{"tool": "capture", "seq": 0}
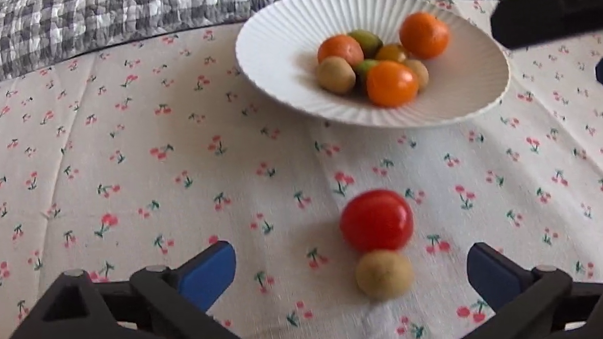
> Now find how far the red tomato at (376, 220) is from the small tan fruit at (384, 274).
The direct distance between the small tan fruit at (384, 274) and the red tomato at (376, 220) works out to 2.8 centimeters.
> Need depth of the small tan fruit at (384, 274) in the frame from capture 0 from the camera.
The estimated depth of the small tan fruit at (384, 274) in the frame from capture 0 from the camera is 17.0 centimeters.
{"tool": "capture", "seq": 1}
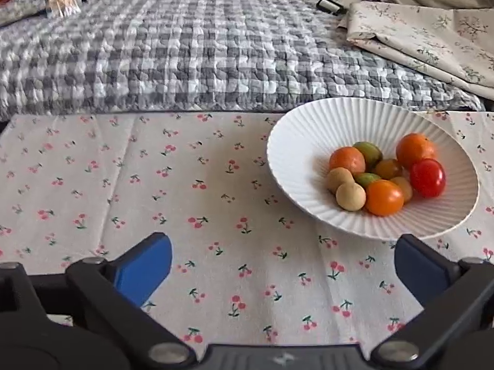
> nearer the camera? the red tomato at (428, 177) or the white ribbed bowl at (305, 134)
Of the white ribbed bowl at (305, 134) and the red tomato at (428, 177), the one nearer the lens is the red tomato.
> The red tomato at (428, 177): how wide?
A grasp on the red tomato at (428, 177) requires a jaw opening of about 3.4 centimeters.
